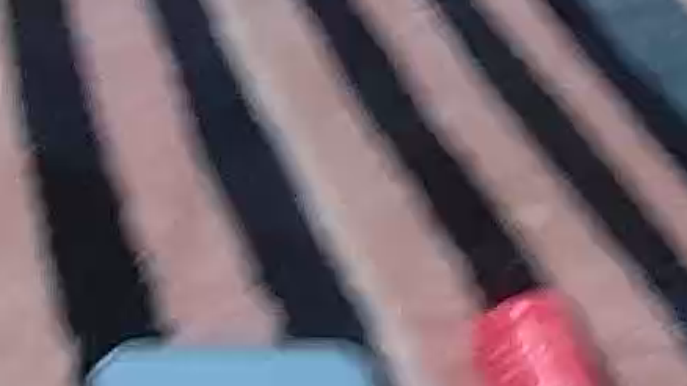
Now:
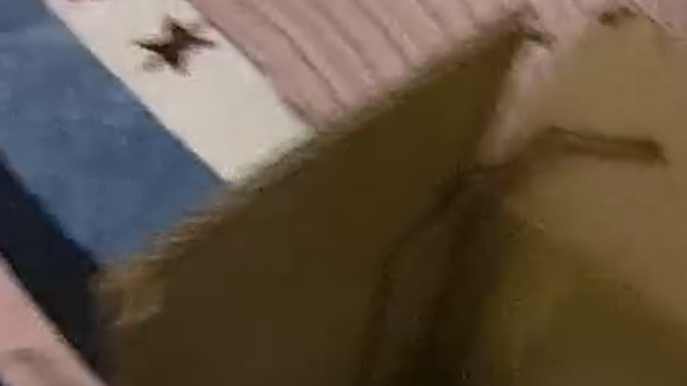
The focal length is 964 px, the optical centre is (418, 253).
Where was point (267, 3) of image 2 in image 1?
out of view
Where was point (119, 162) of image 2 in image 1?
out of view
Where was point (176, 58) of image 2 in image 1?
out of view
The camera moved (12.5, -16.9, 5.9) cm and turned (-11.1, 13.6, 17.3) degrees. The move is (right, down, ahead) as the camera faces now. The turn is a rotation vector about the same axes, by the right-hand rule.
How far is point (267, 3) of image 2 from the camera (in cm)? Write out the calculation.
Match in image 1: out of view, so can't triangulate
Depth ~ 43.5 cm
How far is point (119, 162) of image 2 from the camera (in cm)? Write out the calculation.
Match in image 1: out of view, so can't triangulate
Depth ~ 40.9 cm
